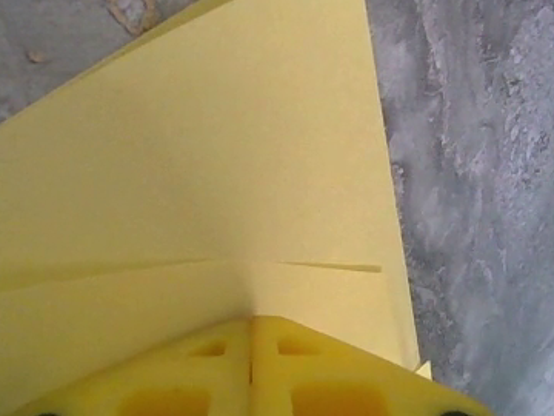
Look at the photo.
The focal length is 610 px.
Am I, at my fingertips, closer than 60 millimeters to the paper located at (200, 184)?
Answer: Yes
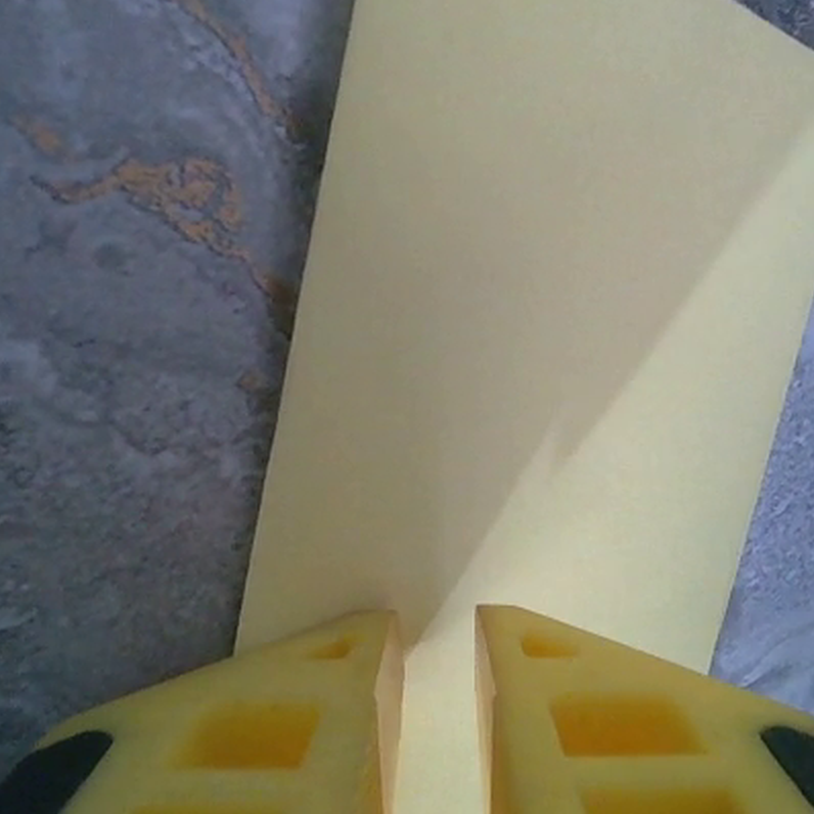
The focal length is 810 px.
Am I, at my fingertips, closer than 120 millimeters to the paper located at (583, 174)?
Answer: Yes
